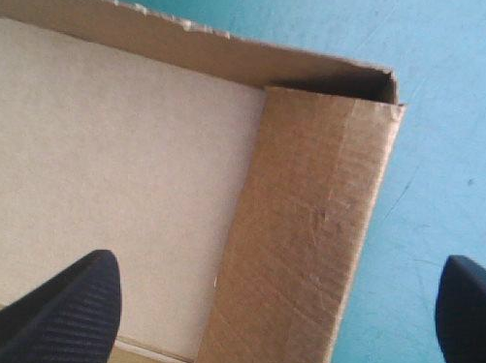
**How far does the box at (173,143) sit to either side of the jaws? Measure in metres. Tell me briefly.**
0.065 m left.

**Give me the range from the camera to the box. Measure in metres. Tell me briefly.**
Roughly 0.298 m from the viewpoint.

